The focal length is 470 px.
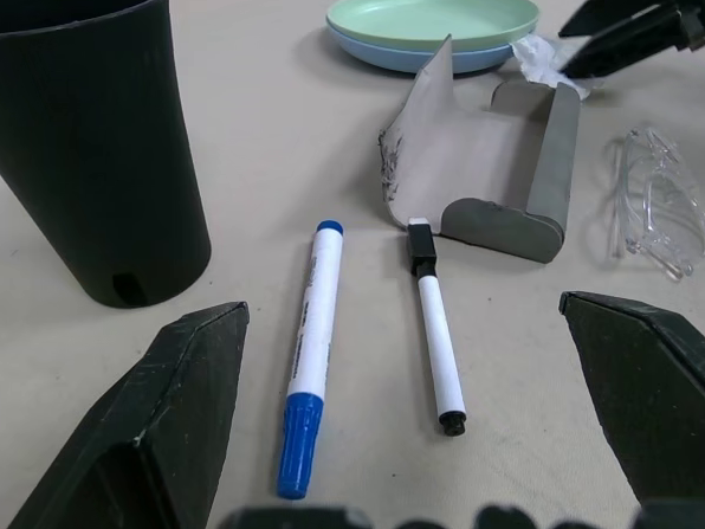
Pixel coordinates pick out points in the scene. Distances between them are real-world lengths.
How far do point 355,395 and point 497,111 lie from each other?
0.22m

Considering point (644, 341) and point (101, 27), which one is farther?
point (101, 27)

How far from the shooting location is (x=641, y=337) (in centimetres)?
7.5

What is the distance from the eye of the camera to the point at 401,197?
8.57 inches

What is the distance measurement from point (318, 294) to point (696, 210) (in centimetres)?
19.6

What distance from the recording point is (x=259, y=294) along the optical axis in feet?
0.61

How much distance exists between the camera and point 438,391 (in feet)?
0.48

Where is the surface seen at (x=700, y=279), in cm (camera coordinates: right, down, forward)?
(15.0, 0.7, 19.6)

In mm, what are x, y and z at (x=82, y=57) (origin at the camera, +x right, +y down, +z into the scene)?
(-67, -52, 116)

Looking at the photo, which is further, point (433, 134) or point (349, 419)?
point (433, 134)

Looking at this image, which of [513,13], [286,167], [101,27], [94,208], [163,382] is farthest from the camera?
[513,13]

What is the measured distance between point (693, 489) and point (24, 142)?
161mm

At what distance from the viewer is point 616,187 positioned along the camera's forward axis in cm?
24.2

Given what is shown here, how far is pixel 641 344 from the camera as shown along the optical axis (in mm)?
75

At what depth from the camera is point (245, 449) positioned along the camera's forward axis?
0.14 m

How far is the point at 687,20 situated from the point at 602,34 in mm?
49

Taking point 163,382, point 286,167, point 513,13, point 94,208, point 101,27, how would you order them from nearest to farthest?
point 163,382, point 101,27, point 94,208, point 286,167, point 513,13

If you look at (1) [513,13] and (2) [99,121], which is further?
(1) [513,13]

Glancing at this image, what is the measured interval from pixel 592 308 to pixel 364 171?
0.18 meters

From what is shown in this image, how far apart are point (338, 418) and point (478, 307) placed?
2.76 inches

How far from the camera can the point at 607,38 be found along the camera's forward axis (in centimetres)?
29.4

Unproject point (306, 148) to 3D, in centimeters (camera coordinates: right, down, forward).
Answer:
(-2.6, -6.7, 27.1)

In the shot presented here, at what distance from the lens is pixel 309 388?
14.0cm
